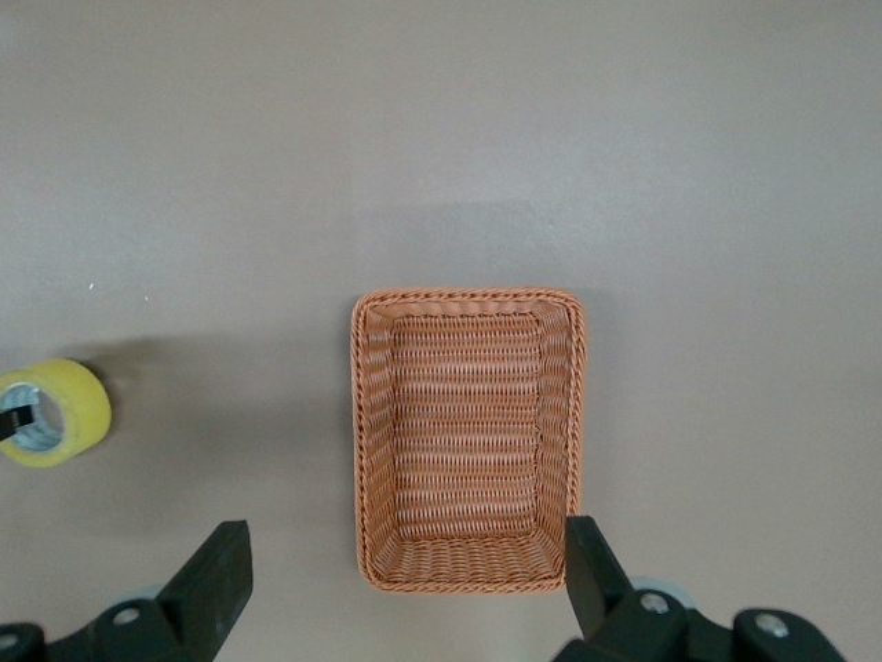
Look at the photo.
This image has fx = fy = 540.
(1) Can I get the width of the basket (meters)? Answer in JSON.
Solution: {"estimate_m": 0.239}
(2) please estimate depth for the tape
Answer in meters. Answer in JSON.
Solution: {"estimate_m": 0.591}
